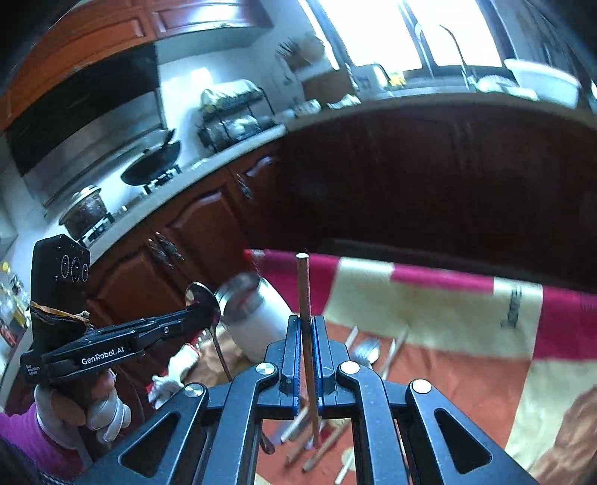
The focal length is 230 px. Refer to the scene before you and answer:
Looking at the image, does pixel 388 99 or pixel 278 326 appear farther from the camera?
pixel 388 99

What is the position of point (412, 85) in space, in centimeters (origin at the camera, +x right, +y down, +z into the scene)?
(63.0, -101.4, 88.4)

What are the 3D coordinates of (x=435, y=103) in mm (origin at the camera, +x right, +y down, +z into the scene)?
(461, -549, 537)

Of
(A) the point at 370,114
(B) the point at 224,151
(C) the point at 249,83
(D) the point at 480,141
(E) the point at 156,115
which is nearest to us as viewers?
(D) the point at 480,141

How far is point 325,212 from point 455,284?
103.4cm

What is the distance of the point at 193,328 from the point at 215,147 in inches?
55.89

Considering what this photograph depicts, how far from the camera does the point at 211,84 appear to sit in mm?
1125

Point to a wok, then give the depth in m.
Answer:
[153, 164], 0.745 m

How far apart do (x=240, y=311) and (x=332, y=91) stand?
1494 mm

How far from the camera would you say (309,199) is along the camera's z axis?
48.71 inches

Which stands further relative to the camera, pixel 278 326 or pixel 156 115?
pixel 156 115

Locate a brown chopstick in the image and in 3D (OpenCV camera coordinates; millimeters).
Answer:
(303, 284), at (1, 9, 114)

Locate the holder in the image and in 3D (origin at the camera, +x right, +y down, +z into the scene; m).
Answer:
(258, 313), at (-0.055, 0.063, 0.288)

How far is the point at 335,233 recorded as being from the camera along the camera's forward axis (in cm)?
131.2

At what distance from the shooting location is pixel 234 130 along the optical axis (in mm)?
1136

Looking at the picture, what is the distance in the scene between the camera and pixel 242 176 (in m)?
0.91

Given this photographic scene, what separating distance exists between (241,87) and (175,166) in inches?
28.06

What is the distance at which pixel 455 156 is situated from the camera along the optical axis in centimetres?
62.8

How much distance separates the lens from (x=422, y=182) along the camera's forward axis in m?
0.80

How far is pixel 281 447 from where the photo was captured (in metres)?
0.23
